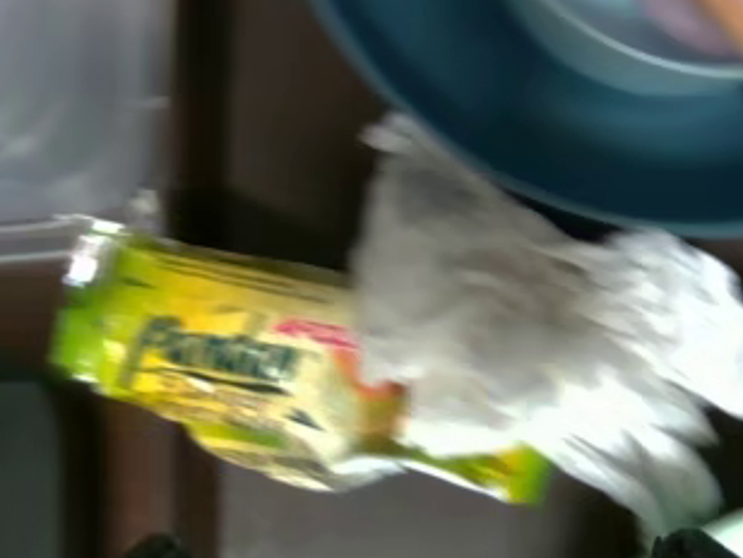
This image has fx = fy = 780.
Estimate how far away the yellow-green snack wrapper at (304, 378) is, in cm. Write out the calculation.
Real span ≈ 5.5 cm
Edge pixels: (280, 478), (332, 272)
Span in the image = √((332 − 280)² + (478 − 272)²) = 212 px
Depth = focal length × real span / span in the image = 780 × 5.5 / 212 = 20.2 cm
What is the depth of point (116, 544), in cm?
21.1
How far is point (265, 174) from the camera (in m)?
0.22
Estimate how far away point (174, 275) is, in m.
0.18
